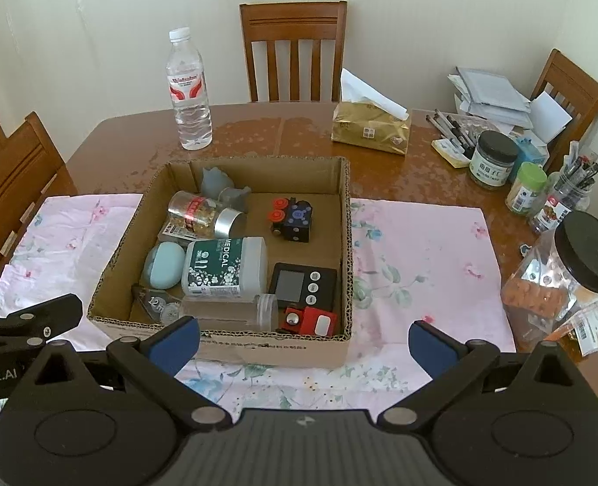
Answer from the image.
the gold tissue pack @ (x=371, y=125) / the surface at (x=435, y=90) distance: 38.1 in
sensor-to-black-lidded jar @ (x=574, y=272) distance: 8.6 in
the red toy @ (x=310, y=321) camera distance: 10.9 in
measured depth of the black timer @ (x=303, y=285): 13.4 in
